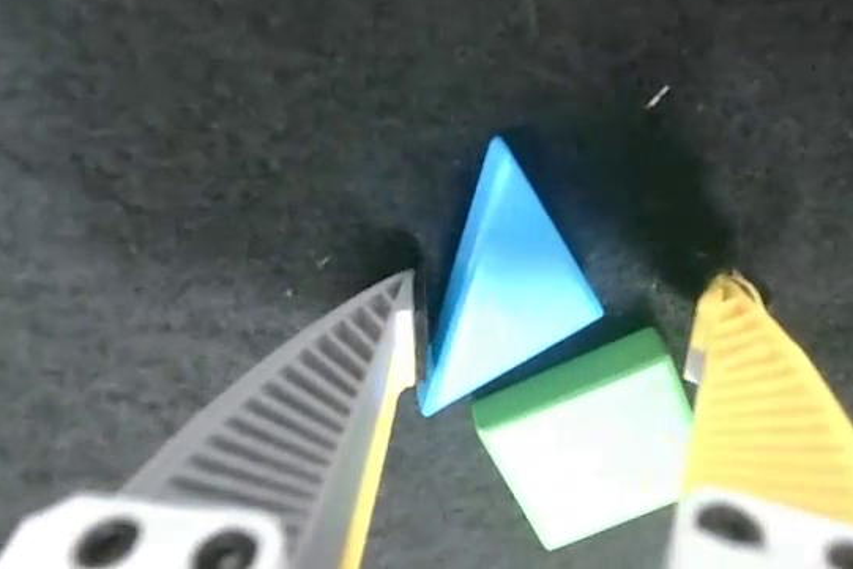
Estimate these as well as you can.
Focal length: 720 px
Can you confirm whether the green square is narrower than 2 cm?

no

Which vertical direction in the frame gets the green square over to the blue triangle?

up

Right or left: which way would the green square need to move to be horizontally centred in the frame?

left

